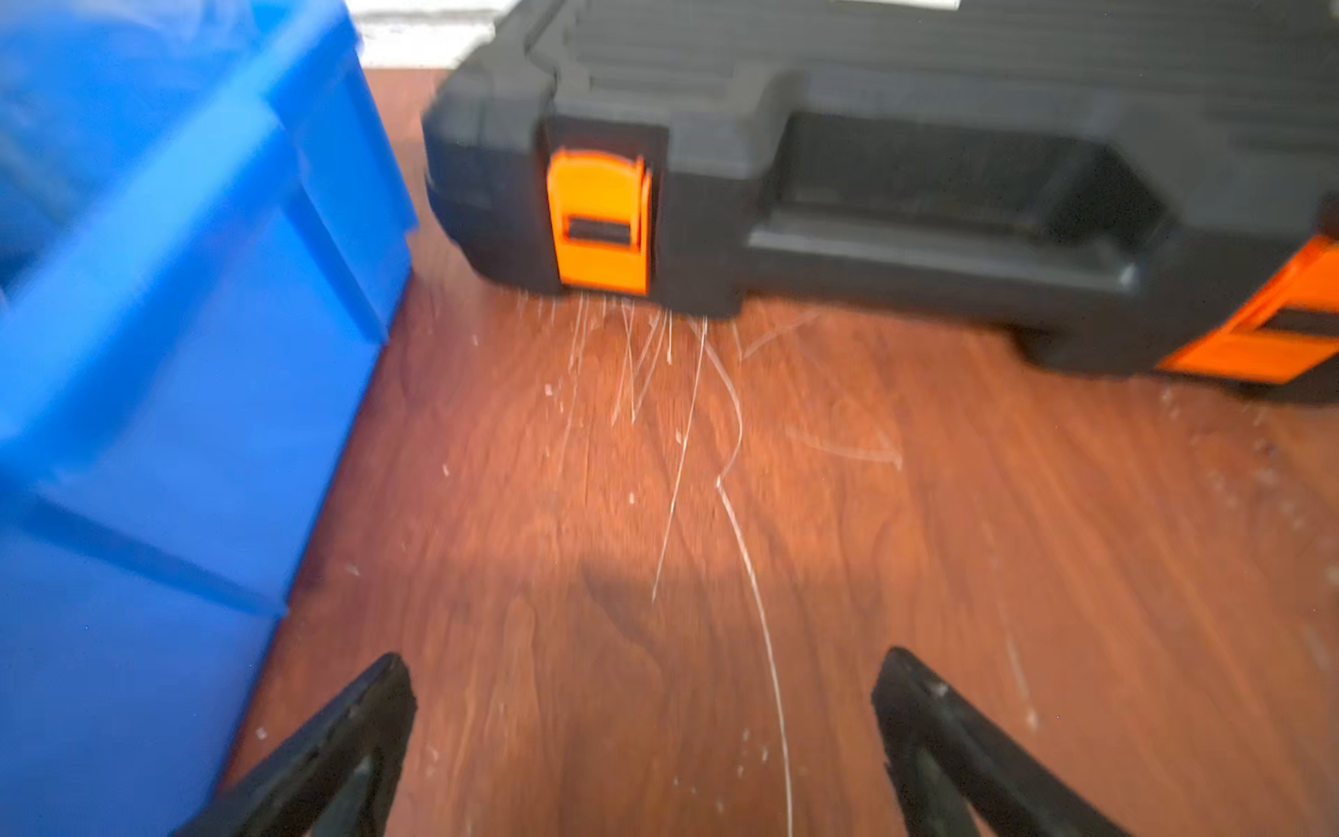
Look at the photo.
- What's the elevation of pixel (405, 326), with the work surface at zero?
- 0.0 cm
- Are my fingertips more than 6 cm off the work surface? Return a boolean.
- false
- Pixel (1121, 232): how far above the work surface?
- 5.8 cm
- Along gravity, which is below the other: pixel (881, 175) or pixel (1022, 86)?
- pixel (881, 175)
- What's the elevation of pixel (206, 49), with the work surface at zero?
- 10.3 cm
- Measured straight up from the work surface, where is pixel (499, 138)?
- 7.2 cm
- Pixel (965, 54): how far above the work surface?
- 7.7 cm
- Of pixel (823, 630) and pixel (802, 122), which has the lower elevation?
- pixel (823, 630)
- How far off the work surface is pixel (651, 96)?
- 7.9 cm
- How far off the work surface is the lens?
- 15.3 cm
